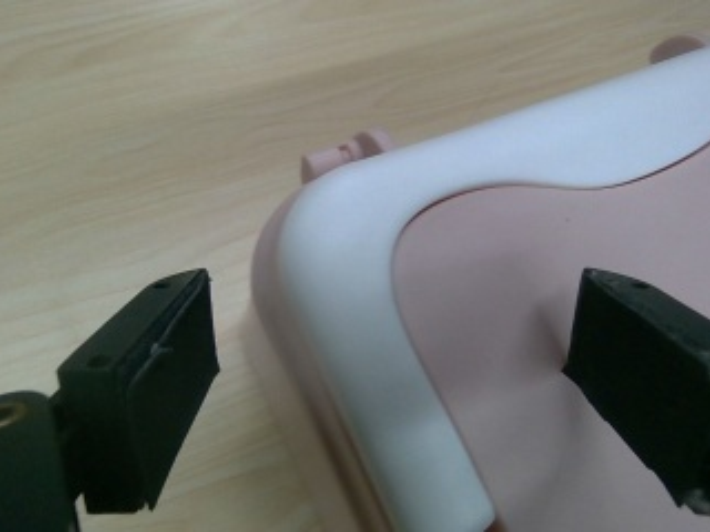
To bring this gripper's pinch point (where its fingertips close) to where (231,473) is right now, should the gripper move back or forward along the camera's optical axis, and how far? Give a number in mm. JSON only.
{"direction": "forward", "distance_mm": 107}

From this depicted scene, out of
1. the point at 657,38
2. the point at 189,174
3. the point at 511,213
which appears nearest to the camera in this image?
the point at 511,213

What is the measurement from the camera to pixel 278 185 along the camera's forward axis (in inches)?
10.30

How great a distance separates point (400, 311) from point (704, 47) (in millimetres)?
130

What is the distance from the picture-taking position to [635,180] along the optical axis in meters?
0.126

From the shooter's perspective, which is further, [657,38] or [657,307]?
[657,38]

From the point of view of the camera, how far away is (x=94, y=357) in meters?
0.066

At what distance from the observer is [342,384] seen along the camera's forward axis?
91 mm

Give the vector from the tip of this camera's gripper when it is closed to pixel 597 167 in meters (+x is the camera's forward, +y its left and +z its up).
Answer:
(0.009, -0.054, 0.033)

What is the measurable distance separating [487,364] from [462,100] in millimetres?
247

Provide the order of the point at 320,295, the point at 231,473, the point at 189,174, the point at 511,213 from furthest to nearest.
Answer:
1. the point at 189,174
2. the point at 231,473
3. the point at 511,213
4. the point at 320,295

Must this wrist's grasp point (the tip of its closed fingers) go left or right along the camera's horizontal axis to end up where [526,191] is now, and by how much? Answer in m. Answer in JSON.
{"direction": "right", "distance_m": 0.034}

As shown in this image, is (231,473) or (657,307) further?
(231,473)

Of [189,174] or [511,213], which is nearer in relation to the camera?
[511,213]

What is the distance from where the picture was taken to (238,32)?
0.277 meters

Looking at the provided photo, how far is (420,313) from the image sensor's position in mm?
100

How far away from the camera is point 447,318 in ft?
0.335

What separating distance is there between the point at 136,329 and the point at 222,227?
7.07 inches

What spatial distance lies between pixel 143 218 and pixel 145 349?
0.185m

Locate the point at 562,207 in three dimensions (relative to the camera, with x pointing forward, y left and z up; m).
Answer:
(0.119, -0.051, 0.014)

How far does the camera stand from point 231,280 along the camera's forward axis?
0.242 metres

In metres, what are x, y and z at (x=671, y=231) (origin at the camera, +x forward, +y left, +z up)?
(0.109, -0.071, 0.008)

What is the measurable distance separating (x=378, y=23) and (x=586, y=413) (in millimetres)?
285

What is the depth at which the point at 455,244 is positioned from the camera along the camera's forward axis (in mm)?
107

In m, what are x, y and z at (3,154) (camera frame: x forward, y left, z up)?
(0.225, 0.169, 0.054)

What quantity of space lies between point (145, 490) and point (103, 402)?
1.5 cm

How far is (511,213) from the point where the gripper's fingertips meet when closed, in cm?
3.6
